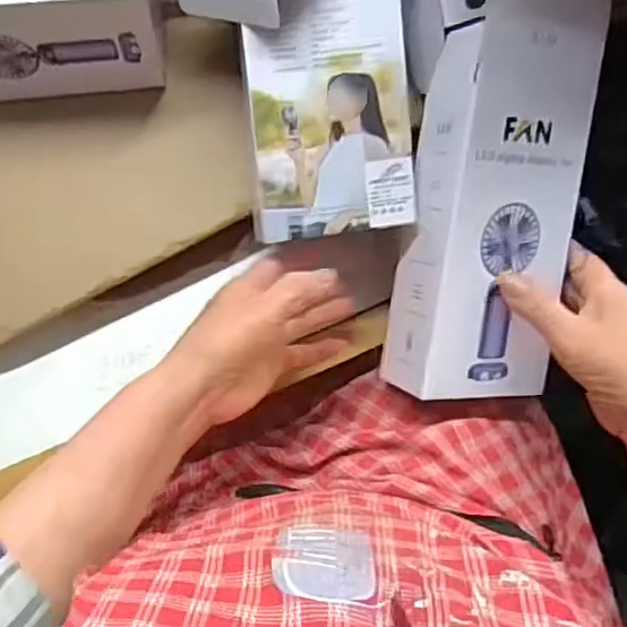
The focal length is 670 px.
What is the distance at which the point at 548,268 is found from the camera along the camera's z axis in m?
0.468

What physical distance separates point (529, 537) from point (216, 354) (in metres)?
0.227

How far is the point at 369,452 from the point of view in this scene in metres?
0.474

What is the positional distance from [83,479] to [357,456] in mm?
208

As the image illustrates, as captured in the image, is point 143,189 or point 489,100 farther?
point 143,189

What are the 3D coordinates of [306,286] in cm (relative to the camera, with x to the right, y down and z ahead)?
(-0.7, -1.4, 40.0)

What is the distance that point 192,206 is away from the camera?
18.34 inches

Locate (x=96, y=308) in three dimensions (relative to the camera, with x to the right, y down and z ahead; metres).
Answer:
(-0.157, -0.003, 0.465)

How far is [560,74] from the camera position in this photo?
44.2 centimetres

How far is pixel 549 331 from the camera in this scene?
1.401 ft

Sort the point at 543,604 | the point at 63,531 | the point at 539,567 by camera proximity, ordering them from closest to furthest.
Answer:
the point at 543,604, the point at 63,531, the point at 539,567

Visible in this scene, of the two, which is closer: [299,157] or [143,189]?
[299,157]

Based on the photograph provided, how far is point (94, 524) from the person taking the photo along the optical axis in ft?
1.078

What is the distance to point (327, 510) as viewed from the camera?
0.353 metres

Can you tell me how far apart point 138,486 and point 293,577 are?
11.3 centimetres

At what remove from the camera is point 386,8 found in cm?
42.8

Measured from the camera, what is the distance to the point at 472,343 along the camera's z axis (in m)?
0.452

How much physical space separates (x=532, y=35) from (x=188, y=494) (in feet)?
1.204

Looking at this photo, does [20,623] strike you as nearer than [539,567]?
Yes

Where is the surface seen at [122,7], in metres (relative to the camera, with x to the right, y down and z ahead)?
(-0.117, -0.182, 0.405)

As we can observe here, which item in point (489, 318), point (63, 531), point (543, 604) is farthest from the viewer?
point (489, 318)

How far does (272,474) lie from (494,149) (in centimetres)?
26.4

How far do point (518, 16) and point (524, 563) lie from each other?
0.308 metres
